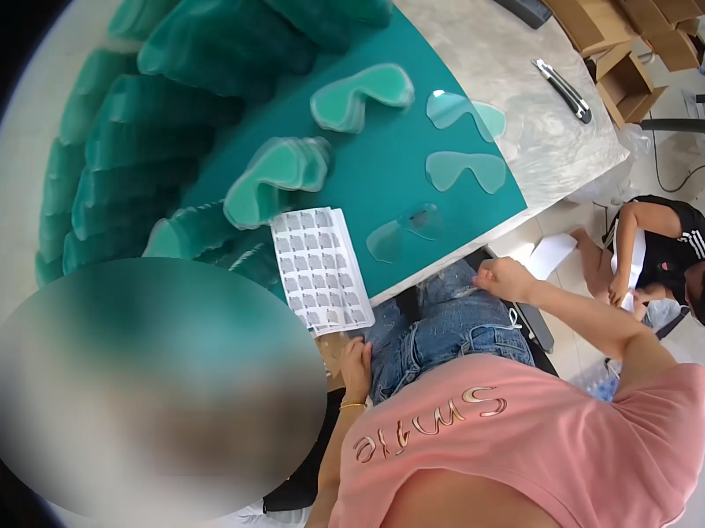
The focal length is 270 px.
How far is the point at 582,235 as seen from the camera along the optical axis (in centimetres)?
102.1

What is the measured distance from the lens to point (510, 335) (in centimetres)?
36.2

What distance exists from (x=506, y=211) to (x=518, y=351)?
27.6 centimetres

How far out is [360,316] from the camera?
22.50 inches

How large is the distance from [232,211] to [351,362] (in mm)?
367

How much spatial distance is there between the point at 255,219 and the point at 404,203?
272 millimetres

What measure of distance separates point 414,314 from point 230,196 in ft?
1.74

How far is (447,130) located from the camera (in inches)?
17.00

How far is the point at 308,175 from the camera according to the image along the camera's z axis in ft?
1.26

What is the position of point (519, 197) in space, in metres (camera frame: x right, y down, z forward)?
(0.319, -0.133, 0.445)

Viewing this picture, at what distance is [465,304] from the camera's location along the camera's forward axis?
461mm

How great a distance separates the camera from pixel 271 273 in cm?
55.3

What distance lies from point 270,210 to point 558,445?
0.46 meters

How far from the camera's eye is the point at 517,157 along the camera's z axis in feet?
1.38

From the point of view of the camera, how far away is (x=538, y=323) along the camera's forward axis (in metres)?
0.61

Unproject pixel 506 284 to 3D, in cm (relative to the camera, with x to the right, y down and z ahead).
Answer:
(24.7, 3.2, 38.8)

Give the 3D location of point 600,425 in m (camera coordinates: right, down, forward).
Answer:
(0.152, 0.105, 0.093)
